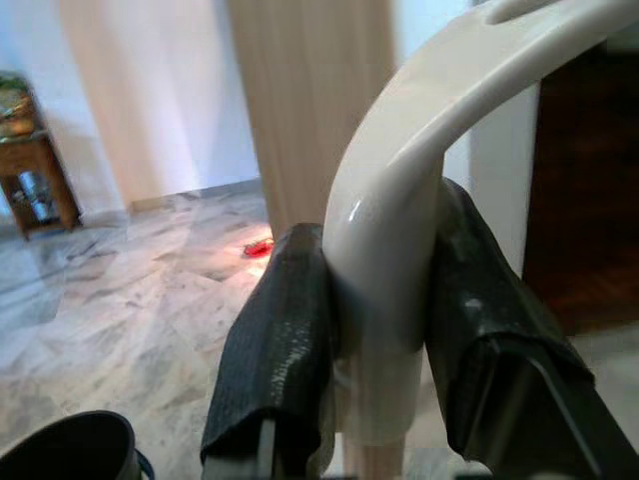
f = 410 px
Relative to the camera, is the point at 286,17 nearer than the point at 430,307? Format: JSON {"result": false}
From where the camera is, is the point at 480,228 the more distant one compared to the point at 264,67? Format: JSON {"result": false}
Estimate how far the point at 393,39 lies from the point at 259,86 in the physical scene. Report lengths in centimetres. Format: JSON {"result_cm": 38.2}
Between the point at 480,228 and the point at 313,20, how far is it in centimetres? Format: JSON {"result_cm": 112.2}
